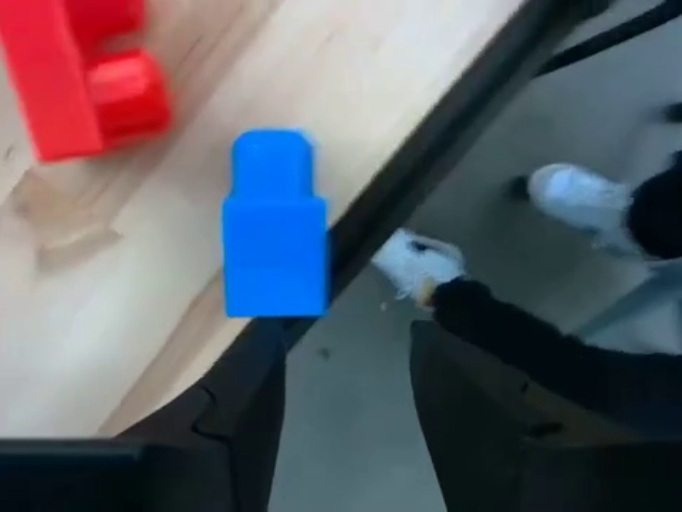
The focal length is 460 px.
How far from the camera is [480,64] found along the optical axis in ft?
0.543

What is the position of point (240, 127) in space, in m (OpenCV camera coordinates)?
(-0.035, -0.045, 0.160)

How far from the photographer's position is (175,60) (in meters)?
0.150

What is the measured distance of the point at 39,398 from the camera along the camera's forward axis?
17.7 cm

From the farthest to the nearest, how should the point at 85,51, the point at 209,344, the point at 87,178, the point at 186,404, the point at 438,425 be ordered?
the point at 209,344
the point at 87,178
the point at 85,51
the point at 438,425
the point at 186,404

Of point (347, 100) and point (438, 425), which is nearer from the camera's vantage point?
point (438, 425)

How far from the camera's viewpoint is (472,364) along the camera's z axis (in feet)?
0.272

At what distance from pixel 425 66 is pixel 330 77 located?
0.034 metres

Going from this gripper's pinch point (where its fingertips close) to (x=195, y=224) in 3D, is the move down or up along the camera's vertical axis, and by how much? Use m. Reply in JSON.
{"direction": "up", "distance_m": 0.032}

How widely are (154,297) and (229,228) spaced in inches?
2.32

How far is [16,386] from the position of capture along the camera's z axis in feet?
0.570

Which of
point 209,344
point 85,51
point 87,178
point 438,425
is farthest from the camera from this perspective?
point 209,344

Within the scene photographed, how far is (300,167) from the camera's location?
0.137 meters

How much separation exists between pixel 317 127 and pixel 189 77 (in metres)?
0.047

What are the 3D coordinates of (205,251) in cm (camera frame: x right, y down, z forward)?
(-5.1, -0.2, 17.0)

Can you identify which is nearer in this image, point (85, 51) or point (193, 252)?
point (85, 51)

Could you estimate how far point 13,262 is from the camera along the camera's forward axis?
16.0 cm

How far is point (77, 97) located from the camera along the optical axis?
0.395 ft

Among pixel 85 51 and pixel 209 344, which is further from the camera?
pixel 209 344

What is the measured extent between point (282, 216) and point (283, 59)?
0.059 m

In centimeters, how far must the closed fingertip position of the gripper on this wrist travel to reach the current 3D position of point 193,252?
8.5

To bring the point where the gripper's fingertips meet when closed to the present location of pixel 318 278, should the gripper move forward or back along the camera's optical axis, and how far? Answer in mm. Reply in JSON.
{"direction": "forward", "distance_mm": 32}

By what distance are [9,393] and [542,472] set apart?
0.652 ft

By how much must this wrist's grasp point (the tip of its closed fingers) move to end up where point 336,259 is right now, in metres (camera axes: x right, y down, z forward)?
(-0.004, -0.019, 0.068)

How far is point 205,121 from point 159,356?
0.093 metres

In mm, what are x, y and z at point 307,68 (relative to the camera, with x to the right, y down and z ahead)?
(-12, -64, 158)

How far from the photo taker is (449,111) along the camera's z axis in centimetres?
16.8
